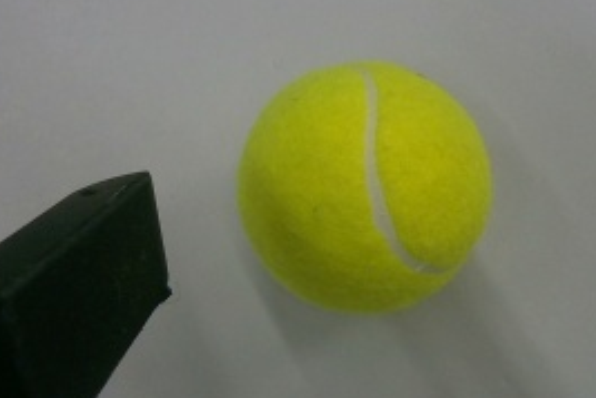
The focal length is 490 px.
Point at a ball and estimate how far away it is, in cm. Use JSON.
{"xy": [364, 184], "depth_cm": 10.3}
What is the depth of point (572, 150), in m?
0.173
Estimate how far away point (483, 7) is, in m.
0.195
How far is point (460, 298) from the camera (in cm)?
15.7
